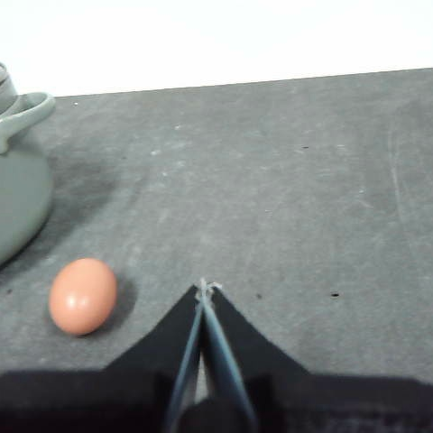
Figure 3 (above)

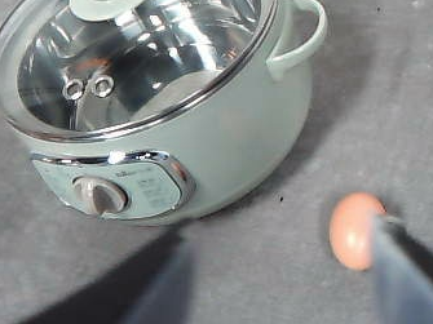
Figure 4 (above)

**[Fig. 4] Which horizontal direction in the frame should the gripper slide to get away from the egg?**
left

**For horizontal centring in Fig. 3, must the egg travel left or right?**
right

